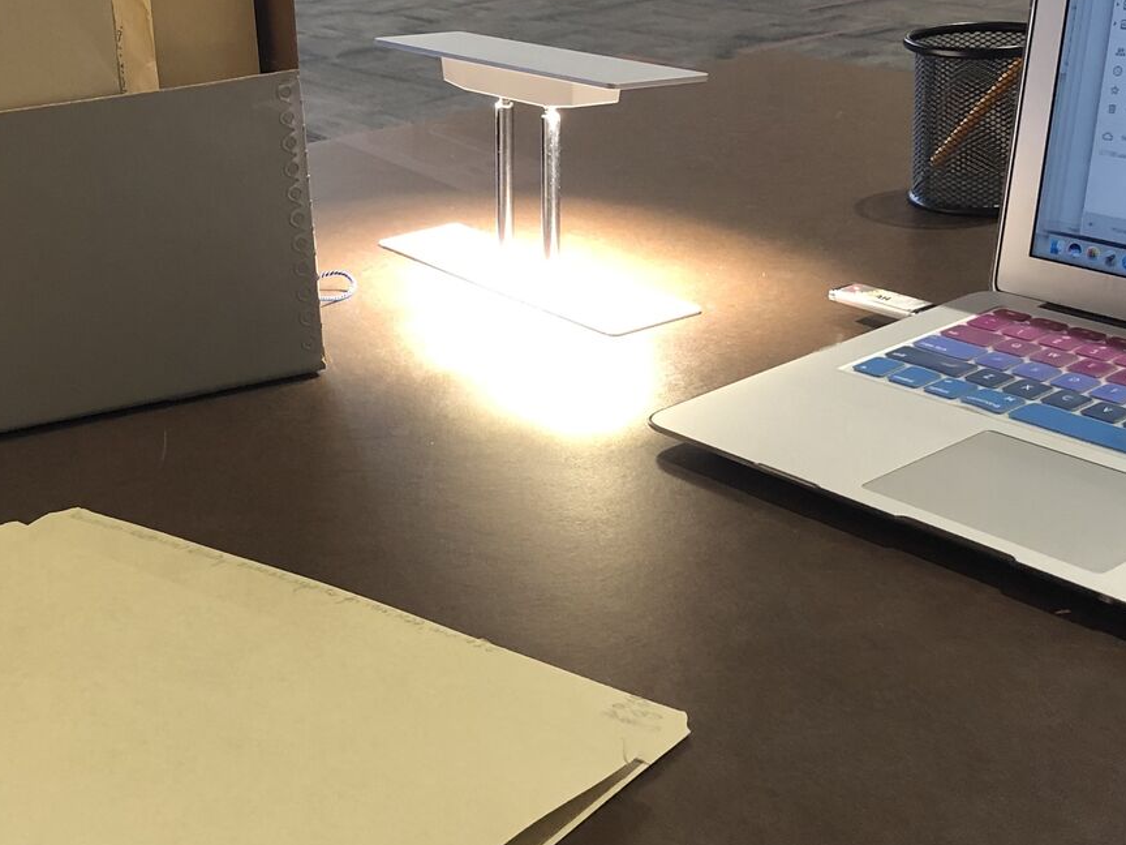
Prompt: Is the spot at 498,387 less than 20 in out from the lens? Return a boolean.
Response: False

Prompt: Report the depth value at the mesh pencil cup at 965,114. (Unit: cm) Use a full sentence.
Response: The distance between the lens and the mesh pencil cup at 965,114 is 163.3 cm.

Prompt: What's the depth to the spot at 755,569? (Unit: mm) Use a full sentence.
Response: The range from the camera to the spot at 755,569 is 1205 mm.

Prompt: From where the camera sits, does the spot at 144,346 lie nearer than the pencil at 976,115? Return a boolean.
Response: True

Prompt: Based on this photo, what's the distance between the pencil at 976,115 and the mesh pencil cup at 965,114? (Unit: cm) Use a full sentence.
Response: The distance separating the pencil at 976,115 and the mesh pencil cup at 965,114 is roughly 1.1 cm.

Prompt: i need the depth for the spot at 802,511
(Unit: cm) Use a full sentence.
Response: The z-distance from the camera to the spot at 802,511 is 125.0 cm.

